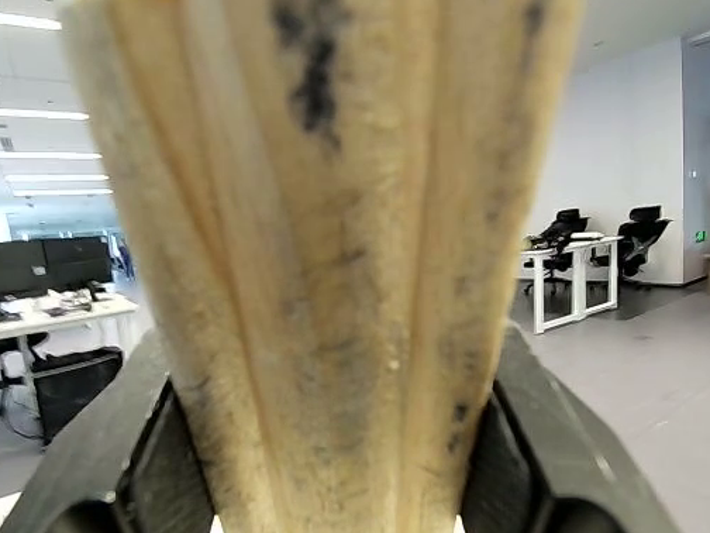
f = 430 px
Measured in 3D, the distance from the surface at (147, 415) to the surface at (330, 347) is 1 in.
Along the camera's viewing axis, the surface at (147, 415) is 2 in out.
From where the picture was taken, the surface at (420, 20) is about 2 in away.
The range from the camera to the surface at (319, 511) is 3 in.
